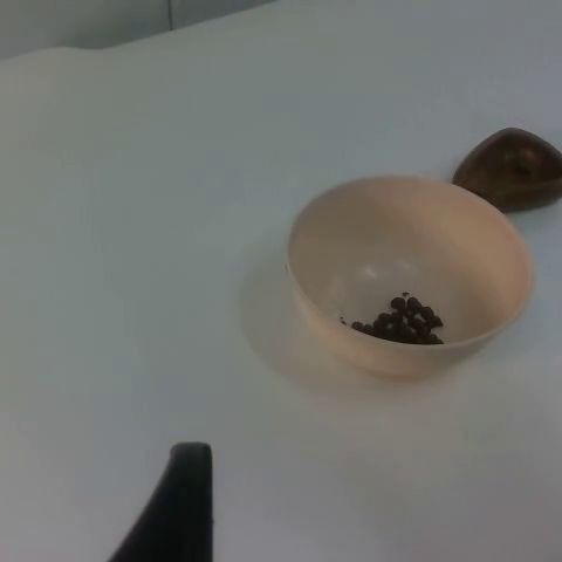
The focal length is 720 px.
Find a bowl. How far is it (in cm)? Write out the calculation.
Pixel: (372, 240)
Edges: (305, 319), (505, 219)
Apparent size = √((505 − 305)² + (319 − 219)²) = 224 px
True size ≈ 14.3 cm
Depth = focal length × true size / apparent size = 720 × 14.3 / 224 = 46.0 cm
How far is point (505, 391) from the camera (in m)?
0.45
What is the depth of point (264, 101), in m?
0.67
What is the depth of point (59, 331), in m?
0.49
